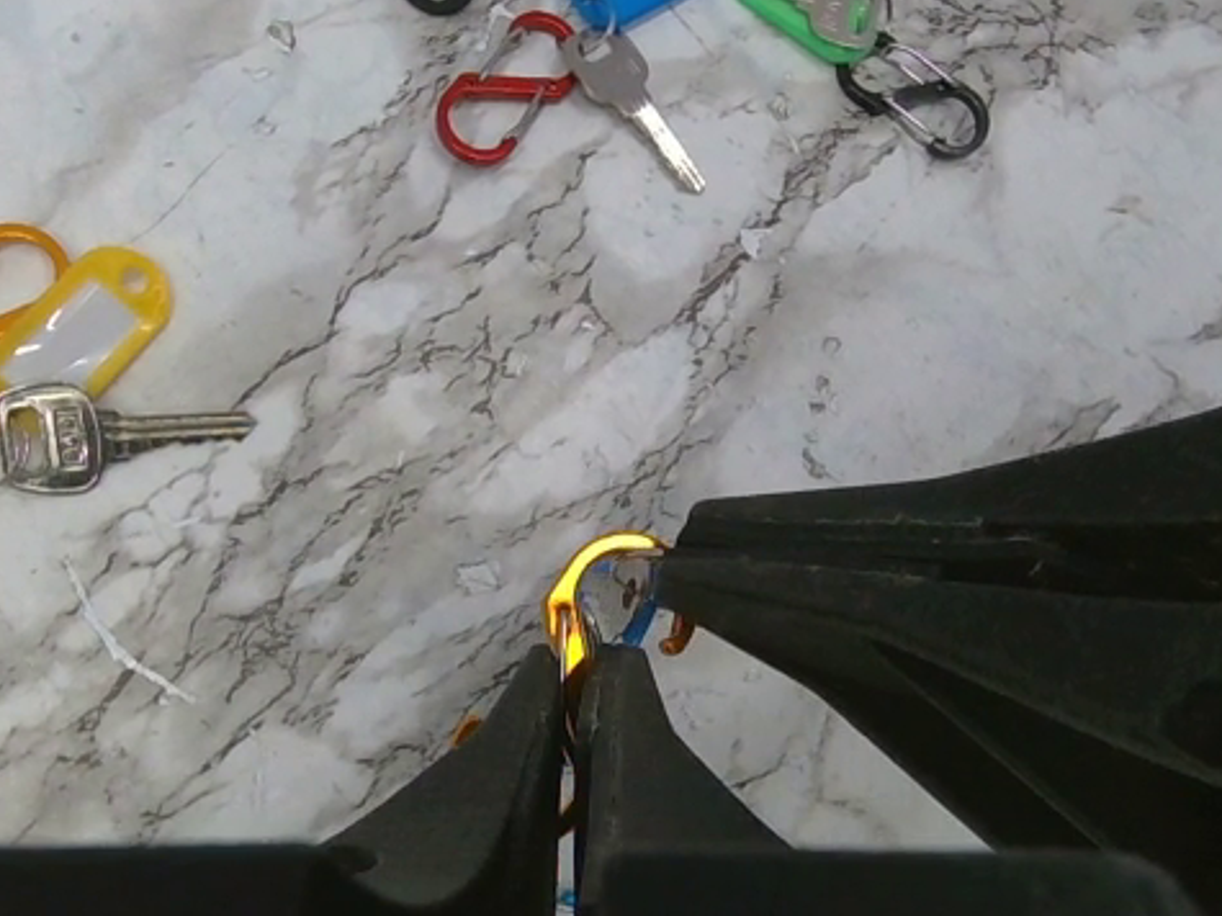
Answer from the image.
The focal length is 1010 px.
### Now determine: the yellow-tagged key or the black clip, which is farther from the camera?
black clip

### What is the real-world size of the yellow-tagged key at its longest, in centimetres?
4

